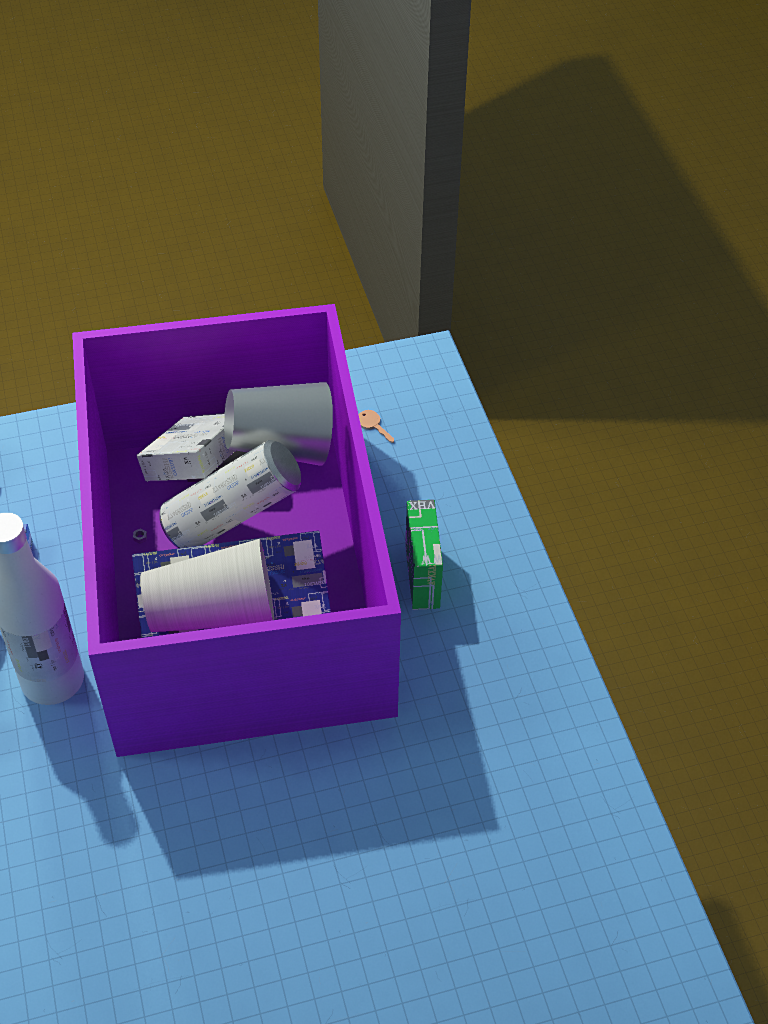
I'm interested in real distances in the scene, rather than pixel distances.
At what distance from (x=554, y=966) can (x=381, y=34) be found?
5.559ft

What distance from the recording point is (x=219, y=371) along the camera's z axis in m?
1.474

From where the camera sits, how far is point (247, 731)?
131.5cm

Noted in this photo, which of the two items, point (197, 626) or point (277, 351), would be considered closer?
point (197, 626)

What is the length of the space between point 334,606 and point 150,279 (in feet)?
5.789

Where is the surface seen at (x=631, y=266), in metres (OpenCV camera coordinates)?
(0.526, -0.522, 3.060)

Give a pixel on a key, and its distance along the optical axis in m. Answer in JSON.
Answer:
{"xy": [373, 422], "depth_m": 1.566}

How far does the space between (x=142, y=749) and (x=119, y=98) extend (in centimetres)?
245.5

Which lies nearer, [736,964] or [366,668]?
[366,668]

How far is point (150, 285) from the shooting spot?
9.872 ft

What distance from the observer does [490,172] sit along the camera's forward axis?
325.3 centimetres

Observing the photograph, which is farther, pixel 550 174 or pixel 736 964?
pixel 550 174

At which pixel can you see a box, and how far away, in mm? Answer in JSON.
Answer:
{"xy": [423, 554], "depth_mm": 1368}

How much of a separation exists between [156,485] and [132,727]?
1.048 ft

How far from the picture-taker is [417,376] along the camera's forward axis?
161.5 cm

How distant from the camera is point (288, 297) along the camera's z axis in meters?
2.990

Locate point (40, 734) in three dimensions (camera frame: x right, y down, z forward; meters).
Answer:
(-0.316, 0.205, 1.325)

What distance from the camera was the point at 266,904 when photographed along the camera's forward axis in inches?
48.20

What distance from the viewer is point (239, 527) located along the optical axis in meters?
1.474
